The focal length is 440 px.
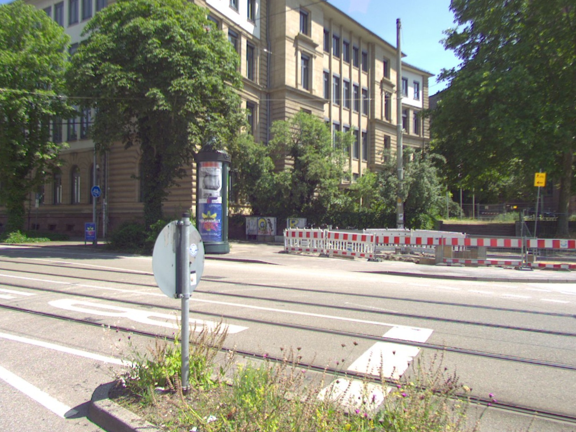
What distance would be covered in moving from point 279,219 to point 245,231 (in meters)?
2.31

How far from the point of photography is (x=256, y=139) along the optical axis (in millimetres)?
33411

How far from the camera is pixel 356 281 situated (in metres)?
11.5

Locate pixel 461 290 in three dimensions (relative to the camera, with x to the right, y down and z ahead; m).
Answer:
(3.87, 1.63, 10.34)

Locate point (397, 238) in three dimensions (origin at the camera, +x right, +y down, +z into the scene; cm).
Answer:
(491, 97, 2052)

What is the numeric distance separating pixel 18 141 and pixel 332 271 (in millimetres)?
21149

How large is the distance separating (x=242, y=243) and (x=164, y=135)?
8.46 meters

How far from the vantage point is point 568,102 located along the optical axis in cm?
2669

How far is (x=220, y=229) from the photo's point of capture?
18971 millimetres

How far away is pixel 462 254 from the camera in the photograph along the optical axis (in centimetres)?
1825

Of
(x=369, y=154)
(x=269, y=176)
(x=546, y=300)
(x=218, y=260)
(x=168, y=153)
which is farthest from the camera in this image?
(x=369, y=154)

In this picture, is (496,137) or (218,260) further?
(496,137)

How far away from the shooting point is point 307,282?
11.0 meters

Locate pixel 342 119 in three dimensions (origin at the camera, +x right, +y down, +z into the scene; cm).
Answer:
(501, -881, 4150)

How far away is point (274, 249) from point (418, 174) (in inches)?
324

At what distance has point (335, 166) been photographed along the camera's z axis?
26359 mm

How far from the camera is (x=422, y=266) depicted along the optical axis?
54.1ft

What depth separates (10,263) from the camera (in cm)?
1462

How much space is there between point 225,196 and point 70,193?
756 inches

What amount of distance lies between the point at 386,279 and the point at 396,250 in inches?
310

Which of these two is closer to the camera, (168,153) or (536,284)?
(536,284)

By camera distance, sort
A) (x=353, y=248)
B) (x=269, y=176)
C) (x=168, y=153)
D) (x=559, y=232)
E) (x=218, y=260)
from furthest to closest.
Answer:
(x=559, y=232) → (x=269, y=176) → (x=353, y=248) → (x=168, y=153) → (x=218, y=260)

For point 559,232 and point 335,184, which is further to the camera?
point 559,232
